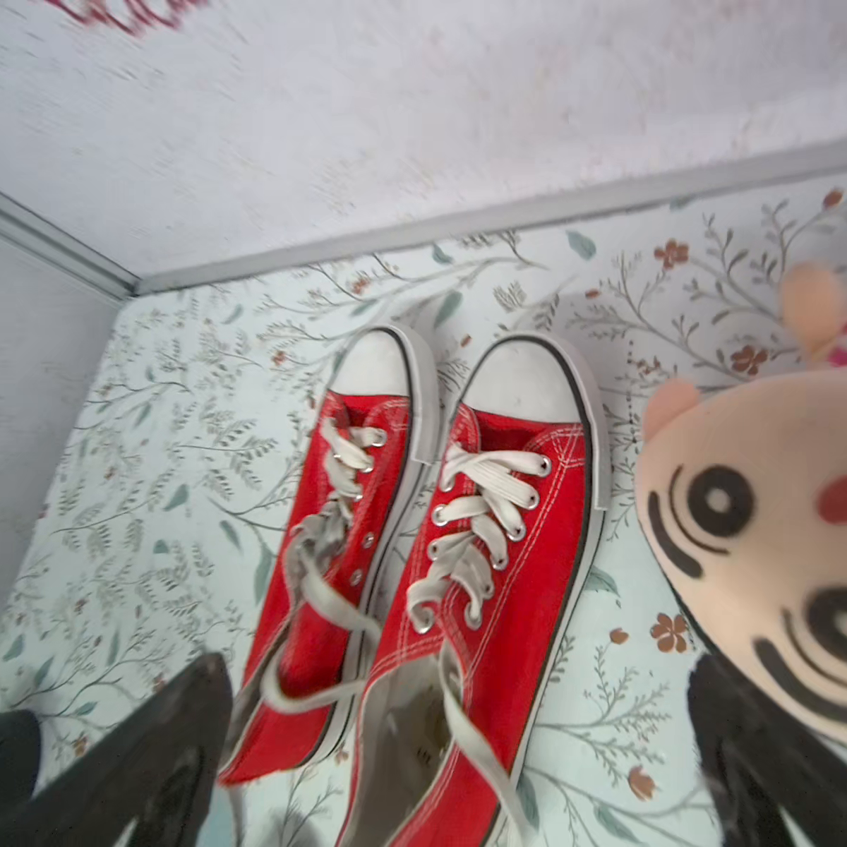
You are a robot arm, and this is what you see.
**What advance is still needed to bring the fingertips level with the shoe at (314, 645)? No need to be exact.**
10 cm

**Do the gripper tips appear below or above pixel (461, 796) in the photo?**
above

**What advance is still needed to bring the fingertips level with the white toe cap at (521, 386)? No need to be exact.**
17 cm

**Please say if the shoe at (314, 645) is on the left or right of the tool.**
left

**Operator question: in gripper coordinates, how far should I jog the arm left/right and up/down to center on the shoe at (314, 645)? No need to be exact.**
8 cm to the left, 12 cm down

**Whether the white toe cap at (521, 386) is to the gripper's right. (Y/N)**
Y

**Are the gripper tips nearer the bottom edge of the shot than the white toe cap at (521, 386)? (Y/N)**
Y

